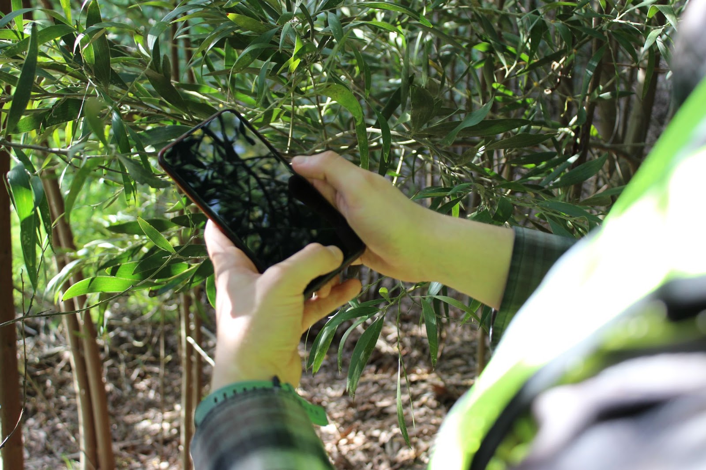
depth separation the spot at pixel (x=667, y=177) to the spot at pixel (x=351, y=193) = 268 mm.
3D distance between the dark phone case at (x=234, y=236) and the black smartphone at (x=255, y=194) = 47 mm.
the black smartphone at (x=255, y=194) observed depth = 641 mm.
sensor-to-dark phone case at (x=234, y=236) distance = 609 mm.
